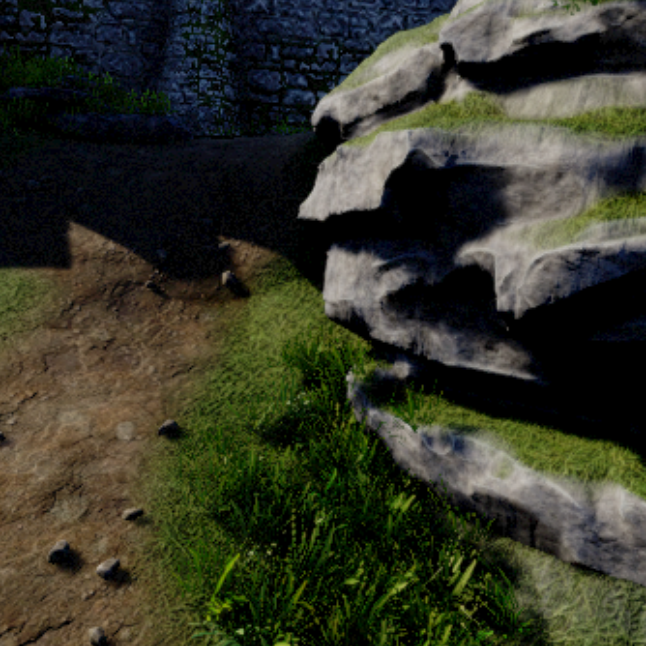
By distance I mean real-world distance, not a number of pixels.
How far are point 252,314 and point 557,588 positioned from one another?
21.4ft

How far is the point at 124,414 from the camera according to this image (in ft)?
27.0

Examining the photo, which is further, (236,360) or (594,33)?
(236,360)

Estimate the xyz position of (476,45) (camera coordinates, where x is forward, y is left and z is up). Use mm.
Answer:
(6778, -1678, 3040)

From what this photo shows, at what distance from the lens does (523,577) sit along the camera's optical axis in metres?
6.50

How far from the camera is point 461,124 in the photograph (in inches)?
251

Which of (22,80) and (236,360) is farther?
(22,80)

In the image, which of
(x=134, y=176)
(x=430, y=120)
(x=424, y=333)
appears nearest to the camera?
(x=430, y=120)

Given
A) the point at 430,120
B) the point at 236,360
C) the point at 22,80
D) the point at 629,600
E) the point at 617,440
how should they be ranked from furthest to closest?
the point at 22,80, the point at 236,360, the point at 430,120, the point at 617,440, the point at 629,600

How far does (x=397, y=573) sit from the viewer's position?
6.33m

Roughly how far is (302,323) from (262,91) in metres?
14.4

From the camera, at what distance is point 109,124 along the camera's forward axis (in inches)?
631

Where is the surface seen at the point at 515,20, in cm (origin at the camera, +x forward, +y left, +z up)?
(646, -200, 315)

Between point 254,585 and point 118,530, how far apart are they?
1.68 m

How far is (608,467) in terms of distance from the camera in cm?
611

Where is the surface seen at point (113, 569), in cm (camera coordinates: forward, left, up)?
(614, 209, -245)

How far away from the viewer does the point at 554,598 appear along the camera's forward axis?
245 inches

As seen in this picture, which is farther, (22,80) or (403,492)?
(22,80)

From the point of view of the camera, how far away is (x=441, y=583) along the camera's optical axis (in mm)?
6781

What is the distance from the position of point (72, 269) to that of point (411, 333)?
653cm

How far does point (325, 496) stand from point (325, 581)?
1496mm

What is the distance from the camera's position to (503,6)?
259 inches

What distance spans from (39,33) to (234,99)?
6556 millimetres
